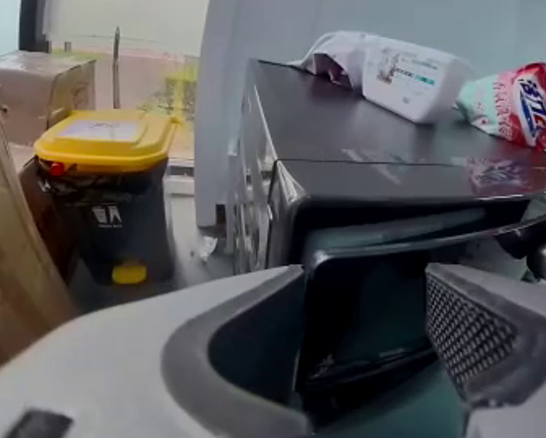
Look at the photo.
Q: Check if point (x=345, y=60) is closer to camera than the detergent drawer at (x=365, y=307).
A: No.
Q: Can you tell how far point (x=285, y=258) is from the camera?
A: ~14.0 cm.
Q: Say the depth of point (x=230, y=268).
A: ~108.7 cm.
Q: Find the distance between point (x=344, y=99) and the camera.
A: ~27.3 cm.
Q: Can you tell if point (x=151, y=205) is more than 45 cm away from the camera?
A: Yes.
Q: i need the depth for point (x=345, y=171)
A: ~12.9 cm.
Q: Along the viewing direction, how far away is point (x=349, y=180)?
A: ~12.2 cm.
